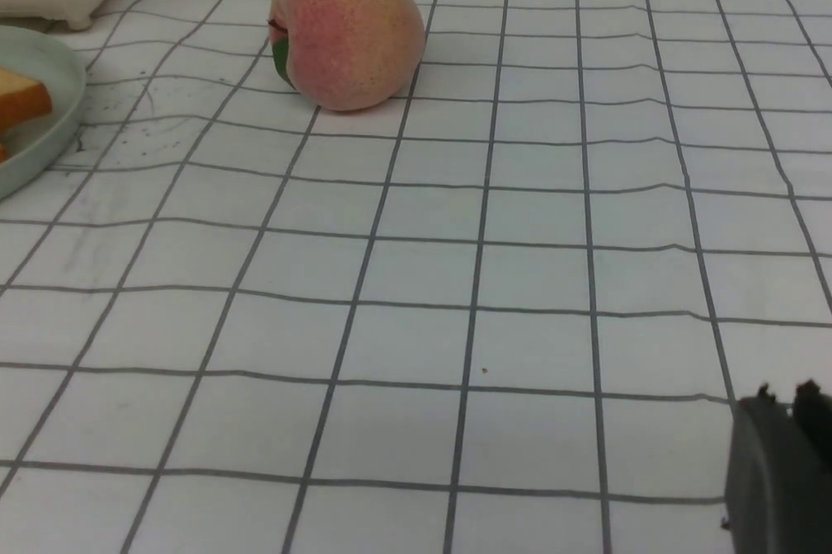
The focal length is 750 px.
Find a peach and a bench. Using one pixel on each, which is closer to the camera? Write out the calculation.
Peach: at (348, 39), depth: about 36.2 cm
Bench: at (542, 282), depth: about 31.0 cm
Compare the depths: 31.0 < 36.2
Answer: bench
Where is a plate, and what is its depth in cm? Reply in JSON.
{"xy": [68, 126], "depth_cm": 37.3}
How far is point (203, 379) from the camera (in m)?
0.273
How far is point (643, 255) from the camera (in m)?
0.322
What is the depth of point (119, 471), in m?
0.245
